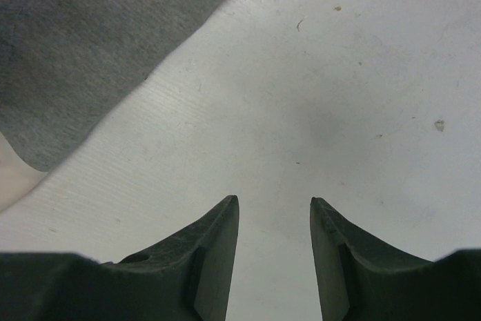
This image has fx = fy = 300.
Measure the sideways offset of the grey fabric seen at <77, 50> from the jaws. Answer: left: 136 mm
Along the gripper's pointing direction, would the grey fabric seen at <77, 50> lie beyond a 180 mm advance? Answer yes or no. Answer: no
